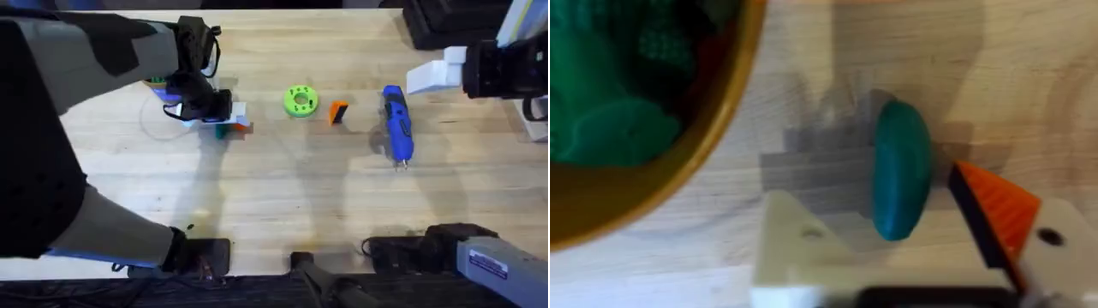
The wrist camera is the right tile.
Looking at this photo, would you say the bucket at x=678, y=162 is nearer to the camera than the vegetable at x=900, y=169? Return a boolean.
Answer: true
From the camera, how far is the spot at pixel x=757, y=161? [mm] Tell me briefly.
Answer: The spot at pixel x=757, y=161 has a depth from the camera of 180 mm.
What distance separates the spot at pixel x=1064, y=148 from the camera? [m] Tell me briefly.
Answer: In camera coordinates, the spot at pixel x=1064, y=148 has a depth of 0.201 m.
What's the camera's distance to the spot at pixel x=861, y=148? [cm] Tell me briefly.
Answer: The distance between the lens and the spot at pixel x=861, y=148 is 18.3 cm.
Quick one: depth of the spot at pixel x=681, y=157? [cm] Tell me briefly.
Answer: Along the camera's viewing axis, the spot at pixel x=681, y=157 is 6.9 cm out.
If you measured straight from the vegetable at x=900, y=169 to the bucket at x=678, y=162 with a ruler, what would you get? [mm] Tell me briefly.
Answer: Straight-line distance, the vegetable at x=900, y=169 to the bucket at x=678, y=162: 108 mm.
